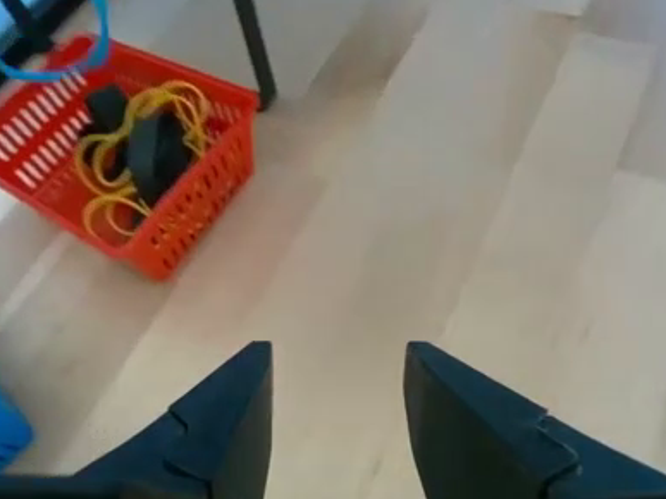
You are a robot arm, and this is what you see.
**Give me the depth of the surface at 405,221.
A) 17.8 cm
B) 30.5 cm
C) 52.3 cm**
B) 30.5 cm

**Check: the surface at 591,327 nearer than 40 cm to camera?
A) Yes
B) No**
A) Yes

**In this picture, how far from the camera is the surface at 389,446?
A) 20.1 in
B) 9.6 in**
B) 9.6 in

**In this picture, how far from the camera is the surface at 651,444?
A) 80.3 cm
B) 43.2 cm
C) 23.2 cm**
C) 23.2 cm

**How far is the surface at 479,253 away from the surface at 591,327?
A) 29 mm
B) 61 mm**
B) 61 mm

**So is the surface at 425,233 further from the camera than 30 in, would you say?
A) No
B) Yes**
A) No

